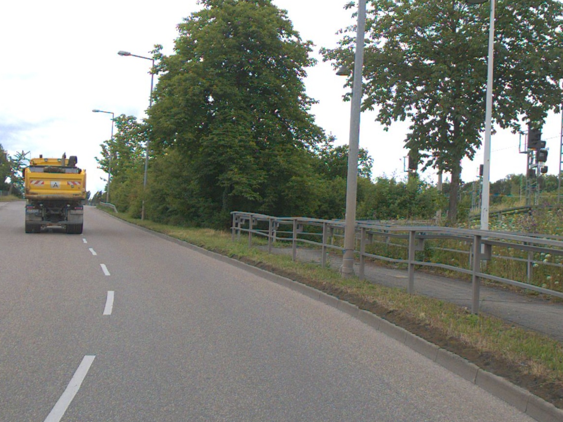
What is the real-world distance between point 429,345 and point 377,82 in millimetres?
16433

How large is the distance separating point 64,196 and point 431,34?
1753 centimetres

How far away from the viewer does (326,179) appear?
1654 inches

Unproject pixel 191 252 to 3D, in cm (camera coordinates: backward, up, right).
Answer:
(-2471, -124, -283)

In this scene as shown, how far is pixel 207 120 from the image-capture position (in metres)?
34.1

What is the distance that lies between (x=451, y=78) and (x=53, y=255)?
39.6 feet

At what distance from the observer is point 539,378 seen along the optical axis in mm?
6441

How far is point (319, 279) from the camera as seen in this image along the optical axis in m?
14.4

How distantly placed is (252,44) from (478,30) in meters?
15.2

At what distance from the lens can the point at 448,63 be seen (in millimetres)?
22257

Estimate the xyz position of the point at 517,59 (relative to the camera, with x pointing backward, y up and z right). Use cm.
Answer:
(-2028, 370, 603)

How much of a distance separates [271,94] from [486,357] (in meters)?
30.2

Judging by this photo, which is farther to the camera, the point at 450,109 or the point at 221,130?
the point at 221,130

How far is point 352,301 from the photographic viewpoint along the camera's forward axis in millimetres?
11799

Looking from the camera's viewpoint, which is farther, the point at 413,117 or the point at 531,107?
the point at 413,117

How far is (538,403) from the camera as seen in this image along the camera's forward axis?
6053 mm

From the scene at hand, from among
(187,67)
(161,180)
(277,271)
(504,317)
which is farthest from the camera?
(161,180)

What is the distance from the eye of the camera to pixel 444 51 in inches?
835

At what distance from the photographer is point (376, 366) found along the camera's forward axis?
25.5ft

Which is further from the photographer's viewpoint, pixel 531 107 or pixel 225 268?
pixel 531 107

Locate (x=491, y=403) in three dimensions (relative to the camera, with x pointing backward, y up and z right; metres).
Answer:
(-6.44, -1.48, 1.69)

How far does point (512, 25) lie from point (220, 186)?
75.8 ft

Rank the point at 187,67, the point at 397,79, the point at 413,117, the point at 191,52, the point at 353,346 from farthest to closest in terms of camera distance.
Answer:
the point at 191,52 > the point at 187,67 > the point at 413,117 > the point at 397,79 > the point at 353,346
